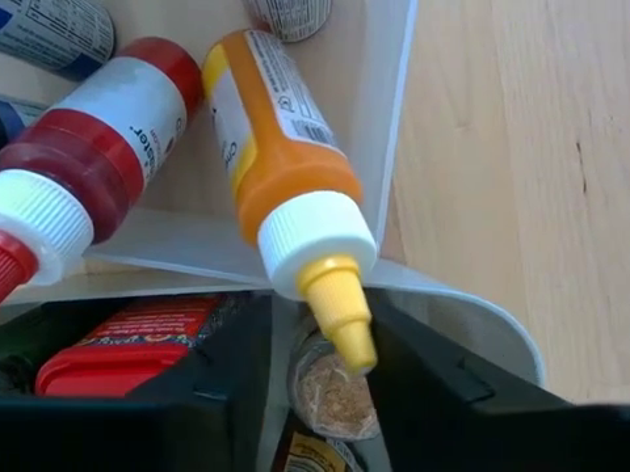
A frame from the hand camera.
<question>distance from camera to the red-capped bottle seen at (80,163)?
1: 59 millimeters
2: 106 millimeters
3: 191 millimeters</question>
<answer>2</answer>
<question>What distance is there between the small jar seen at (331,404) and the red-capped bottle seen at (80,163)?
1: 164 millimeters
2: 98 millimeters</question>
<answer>2</answer>
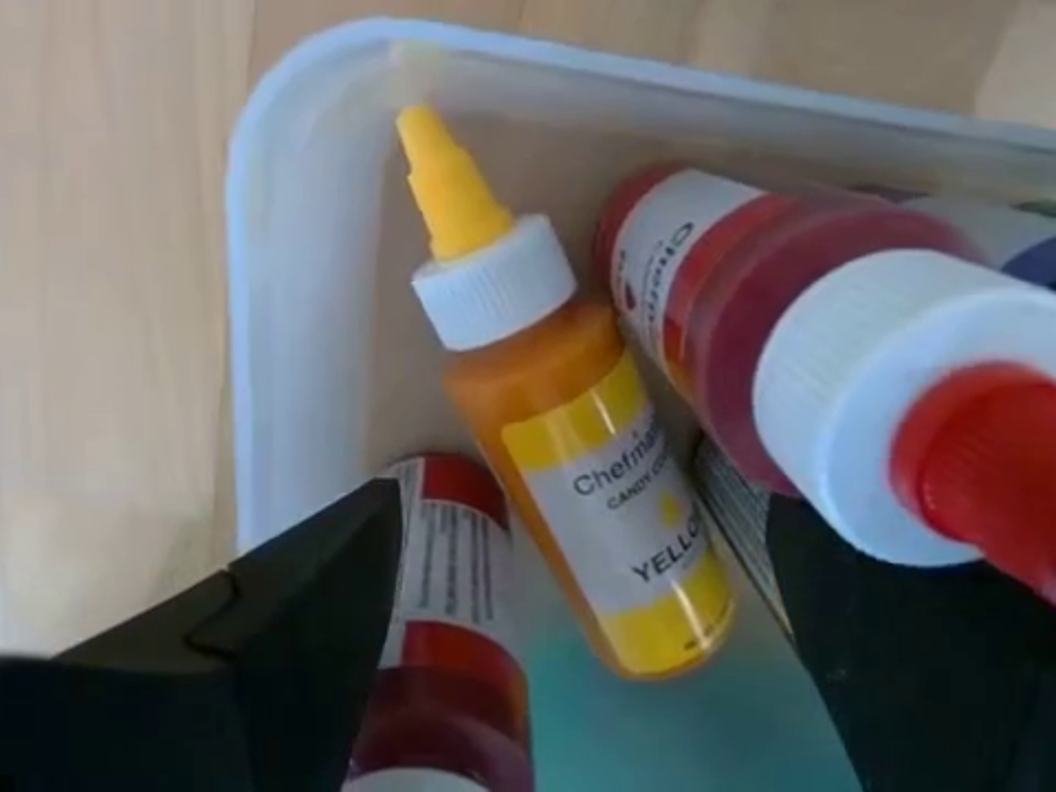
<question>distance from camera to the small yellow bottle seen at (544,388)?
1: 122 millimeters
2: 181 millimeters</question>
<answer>1</answer>
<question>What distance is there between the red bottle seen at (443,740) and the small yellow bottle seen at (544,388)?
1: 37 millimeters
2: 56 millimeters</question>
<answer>2</answer>
